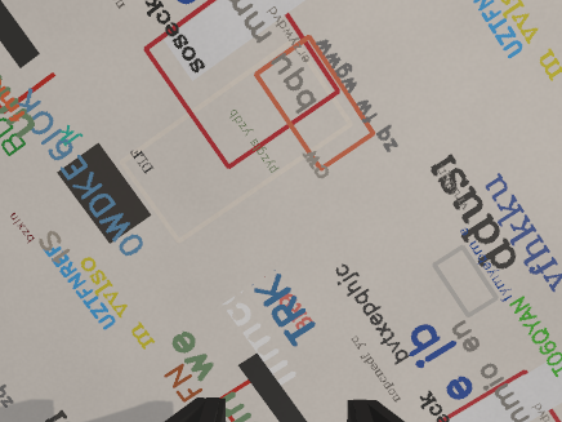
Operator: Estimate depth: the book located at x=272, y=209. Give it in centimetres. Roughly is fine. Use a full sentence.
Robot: Relative to the camera, the book located at x=272, y=209 sits at a depth of 14 cm.
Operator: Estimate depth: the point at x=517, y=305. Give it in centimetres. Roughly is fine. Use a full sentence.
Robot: Relative to the camera, the point at x=517, y=305 sits at a depth of 14 cm.
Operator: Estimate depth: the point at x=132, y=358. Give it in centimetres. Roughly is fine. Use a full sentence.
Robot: Relative to the camera, the point at x=132, y=358 sits at a depth of 15 cm.
